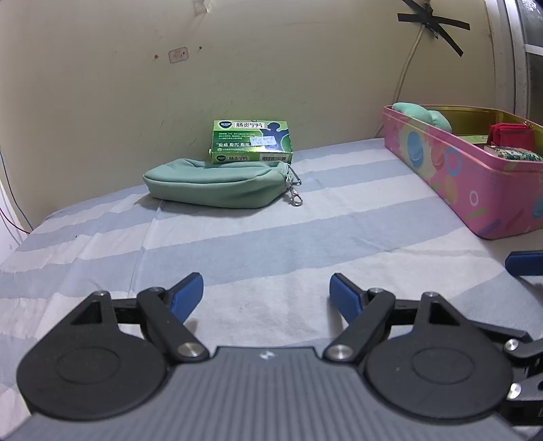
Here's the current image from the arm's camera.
Operator: dist the green box at (251,140) to the surface at (364,161)?
Robot: approx. 170 millimeters
Operator: Give a pixel on a striped sheet, and its distance along the optical axis in mm.
Robot: (271,230), 229 millimeters
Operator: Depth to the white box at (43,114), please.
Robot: This image doesn't seem to have a white box in it.
